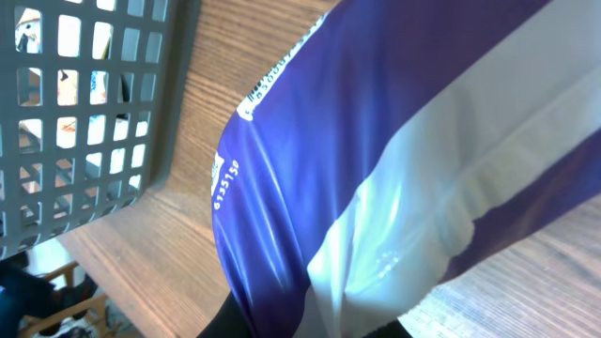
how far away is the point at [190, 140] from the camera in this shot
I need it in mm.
Approximately 342 millimetres.

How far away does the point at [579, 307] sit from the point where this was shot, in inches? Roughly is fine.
Estimated at 7 inches.

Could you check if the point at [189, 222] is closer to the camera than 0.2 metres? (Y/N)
N

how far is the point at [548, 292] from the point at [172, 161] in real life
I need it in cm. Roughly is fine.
Looks like 37 centimetres.

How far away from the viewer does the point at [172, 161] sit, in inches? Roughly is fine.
It's about 14 inches away.

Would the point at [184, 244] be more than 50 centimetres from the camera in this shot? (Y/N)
N

